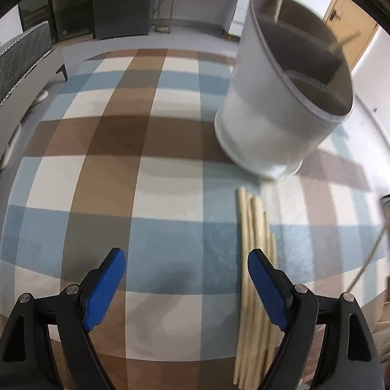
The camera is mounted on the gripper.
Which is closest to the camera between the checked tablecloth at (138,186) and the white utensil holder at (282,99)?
the white utensil holder
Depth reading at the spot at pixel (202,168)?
0.186 m
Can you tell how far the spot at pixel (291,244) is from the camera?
0.168 m
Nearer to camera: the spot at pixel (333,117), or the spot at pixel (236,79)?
the spot at pixel (333,117)
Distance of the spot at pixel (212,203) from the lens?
0.172 m
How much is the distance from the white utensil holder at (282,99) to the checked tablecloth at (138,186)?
0.140 m
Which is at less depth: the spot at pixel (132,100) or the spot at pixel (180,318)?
the spot at pixel (180,318)
